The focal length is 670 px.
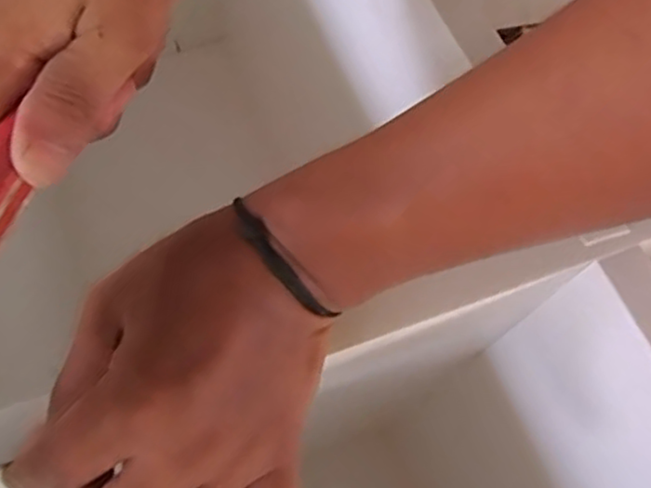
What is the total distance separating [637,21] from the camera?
17.3 centimetres

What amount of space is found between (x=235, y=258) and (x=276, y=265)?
1.4cm

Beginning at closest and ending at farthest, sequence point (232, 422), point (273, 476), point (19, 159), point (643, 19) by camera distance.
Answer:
point (643, 19) → point (19, 159) → point (232, 422) → point (273, 476)

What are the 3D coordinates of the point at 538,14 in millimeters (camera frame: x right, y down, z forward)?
(317, -349, 1034)

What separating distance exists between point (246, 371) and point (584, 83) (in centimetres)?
13.1

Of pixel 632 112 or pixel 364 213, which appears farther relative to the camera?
pixel 364 213

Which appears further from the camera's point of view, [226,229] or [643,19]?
[226,229]

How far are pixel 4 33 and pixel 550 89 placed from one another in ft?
0.524

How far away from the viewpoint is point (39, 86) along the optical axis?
0.197m

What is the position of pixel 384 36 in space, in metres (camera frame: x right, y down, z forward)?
(0.039, -0.142, 0.457)

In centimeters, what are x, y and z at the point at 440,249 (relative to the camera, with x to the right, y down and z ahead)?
(3.6, 0.1, 22.4)

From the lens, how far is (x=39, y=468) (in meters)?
0.211

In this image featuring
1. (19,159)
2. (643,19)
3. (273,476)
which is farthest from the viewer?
(273,476)

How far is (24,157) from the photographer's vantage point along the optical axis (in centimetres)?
19.5

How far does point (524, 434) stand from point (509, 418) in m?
0.022

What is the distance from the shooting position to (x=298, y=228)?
22.5 cm

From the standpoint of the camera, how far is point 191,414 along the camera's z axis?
8.08 inches

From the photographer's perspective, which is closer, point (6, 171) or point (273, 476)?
point (6, 171)

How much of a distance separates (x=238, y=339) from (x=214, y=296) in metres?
0.016

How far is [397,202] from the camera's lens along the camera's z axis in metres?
0.212

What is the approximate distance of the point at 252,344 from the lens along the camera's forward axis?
0.225 m

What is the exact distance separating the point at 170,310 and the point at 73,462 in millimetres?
54

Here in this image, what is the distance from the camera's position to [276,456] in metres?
0.238
